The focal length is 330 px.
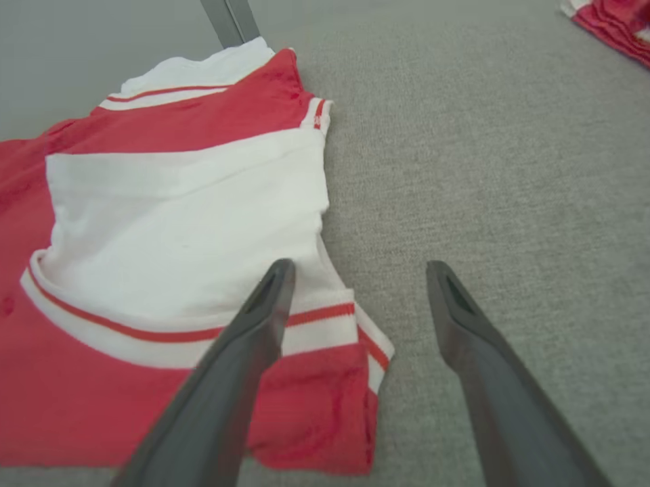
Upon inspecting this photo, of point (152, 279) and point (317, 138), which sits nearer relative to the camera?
point (152, 279)

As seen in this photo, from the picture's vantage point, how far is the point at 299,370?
111 millimetres

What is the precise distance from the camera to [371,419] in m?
0.099

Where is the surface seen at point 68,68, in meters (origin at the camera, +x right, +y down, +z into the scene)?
(-0.500, -0.341, 0.658)

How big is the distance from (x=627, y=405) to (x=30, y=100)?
0.996m

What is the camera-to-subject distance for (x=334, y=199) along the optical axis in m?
0.154

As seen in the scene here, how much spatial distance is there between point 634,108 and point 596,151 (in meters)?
0.038

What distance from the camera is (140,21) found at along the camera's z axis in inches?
23.52

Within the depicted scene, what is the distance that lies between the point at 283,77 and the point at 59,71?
70.6 centimetres

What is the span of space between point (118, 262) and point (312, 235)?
0.303ft

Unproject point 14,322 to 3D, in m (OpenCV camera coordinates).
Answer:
(-0.140, 0.036, 0.154)

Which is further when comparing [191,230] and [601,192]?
[191,230]

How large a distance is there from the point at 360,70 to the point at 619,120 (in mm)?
151

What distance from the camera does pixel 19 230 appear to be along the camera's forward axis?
198 millimetres

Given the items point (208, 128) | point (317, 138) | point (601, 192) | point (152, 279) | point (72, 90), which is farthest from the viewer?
point (72, 90)

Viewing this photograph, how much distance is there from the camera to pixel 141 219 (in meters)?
0.170

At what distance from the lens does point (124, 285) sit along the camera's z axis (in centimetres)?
14.9

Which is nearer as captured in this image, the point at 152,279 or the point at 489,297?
the point at 489,297

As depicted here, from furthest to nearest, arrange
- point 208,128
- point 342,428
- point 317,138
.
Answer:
1. point 208,128
2. point 317,138
3. point 342,428

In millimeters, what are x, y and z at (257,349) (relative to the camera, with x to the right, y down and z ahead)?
(-16, 25, 79)

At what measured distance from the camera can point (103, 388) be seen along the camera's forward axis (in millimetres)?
129

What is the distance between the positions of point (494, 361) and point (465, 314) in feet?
0.047

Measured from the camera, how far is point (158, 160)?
0.184 m
